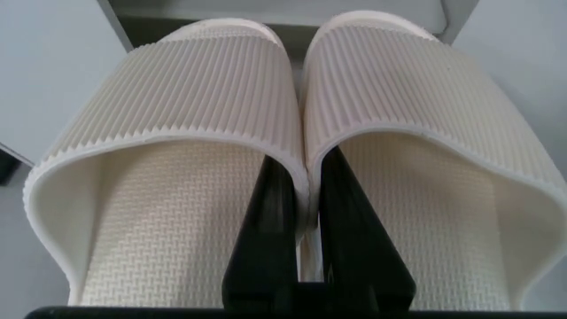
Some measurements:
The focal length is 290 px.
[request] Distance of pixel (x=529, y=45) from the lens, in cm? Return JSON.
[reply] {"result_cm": 37.7}
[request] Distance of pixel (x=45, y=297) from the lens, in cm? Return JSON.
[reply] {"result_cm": 45.0}
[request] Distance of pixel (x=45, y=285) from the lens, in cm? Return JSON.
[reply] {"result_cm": 46.1}
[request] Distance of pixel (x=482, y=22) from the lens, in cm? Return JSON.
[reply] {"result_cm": 35.9}
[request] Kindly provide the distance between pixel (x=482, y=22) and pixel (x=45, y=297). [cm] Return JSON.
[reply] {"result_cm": 73.6}
